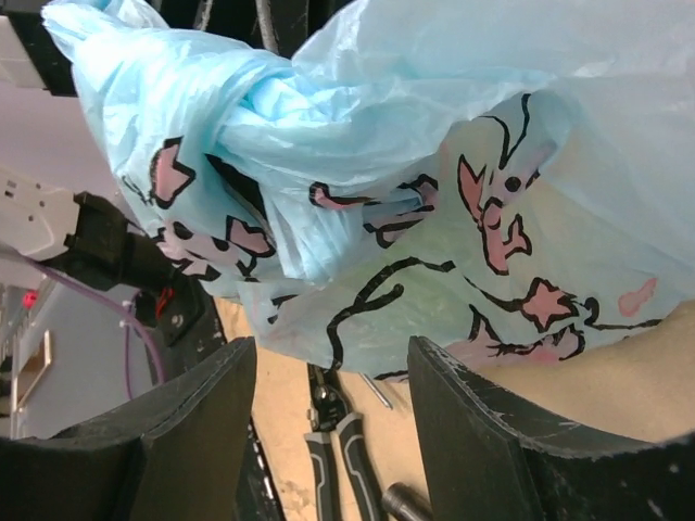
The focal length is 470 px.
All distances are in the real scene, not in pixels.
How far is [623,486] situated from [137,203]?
0.468 ft

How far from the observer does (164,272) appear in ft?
1.819

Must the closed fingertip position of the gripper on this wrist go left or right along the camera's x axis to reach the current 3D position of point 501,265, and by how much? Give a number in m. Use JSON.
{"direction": "right", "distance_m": 0.066}

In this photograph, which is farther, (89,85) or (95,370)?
(95,370)

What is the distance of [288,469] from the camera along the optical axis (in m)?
0.381

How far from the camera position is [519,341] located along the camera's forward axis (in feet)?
0.737

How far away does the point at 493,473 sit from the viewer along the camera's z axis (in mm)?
68

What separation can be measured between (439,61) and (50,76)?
0.237 m

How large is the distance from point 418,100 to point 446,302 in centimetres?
10.5

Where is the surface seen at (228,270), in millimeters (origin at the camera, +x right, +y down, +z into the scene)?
(-41, 4, 160)

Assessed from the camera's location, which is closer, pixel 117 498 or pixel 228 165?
pixel 117 498

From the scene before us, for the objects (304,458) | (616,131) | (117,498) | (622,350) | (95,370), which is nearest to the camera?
(117,498)

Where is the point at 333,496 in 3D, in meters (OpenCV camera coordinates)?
(-0.010, 0.171, 0.338)

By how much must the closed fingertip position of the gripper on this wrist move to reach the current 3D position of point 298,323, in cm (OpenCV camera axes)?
(-1.5, -0.2, 4.6)

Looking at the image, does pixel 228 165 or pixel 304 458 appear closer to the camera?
pixel 228 165

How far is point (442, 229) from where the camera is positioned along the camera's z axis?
177 mm

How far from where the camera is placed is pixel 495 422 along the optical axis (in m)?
0.077

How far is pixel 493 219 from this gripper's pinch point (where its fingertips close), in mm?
77

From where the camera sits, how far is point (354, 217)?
13.8cm

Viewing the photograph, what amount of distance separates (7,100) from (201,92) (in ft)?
2.289

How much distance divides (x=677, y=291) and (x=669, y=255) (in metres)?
0.028

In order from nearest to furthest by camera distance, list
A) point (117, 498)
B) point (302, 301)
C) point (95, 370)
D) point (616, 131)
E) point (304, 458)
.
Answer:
point (117, 498) < point (616, 131) < point (302, 301) < point (304, 458) < point (95, 370)

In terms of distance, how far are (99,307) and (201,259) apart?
0.654 meters

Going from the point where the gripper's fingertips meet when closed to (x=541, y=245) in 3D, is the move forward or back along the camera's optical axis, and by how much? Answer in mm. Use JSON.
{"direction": "forward", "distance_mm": 33}

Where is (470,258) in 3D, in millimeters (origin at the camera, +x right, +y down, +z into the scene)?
(48, -1, 186)

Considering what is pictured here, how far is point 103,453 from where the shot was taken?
0.051 meters

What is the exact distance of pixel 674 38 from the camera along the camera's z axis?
0.435ft
